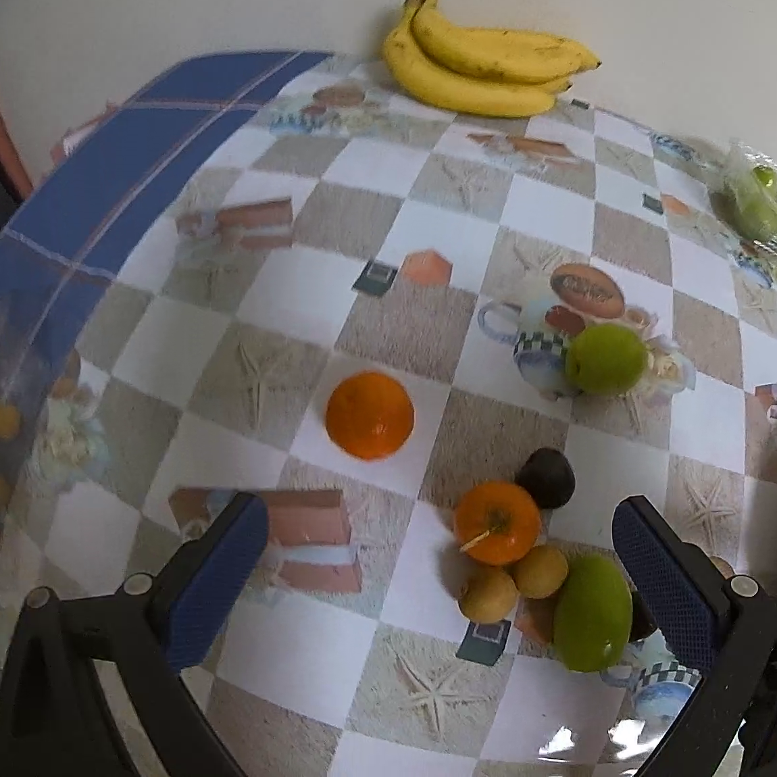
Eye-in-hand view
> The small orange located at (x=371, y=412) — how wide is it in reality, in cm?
Just about 3.8 centimeters.
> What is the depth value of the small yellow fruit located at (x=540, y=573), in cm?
Approximately 15.8 centimeters.
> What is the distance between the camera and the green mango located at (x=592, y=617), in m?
0.143 meters from the camera.
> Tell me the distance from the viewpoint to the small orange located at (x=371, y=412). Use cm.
That's 17.0 centimeters.
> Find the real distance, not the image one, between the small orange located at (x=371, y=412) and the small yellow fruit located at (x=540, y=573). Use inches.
My estimate is 3.9 inches.
